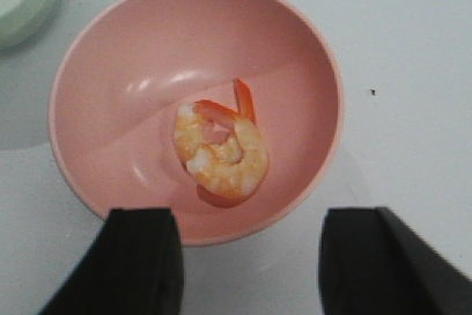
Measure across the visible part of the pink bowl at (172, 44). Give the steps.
True size ≈ 13.4 cm
Edge pixels: (61, 64), (333, 152)
Size in pixels = √((333 − 61)² + (152 − 64)²) = 286 px
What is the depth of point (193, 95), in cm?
32.0
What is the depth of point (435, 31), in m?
0.345
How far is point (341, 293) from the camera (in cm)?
9.3
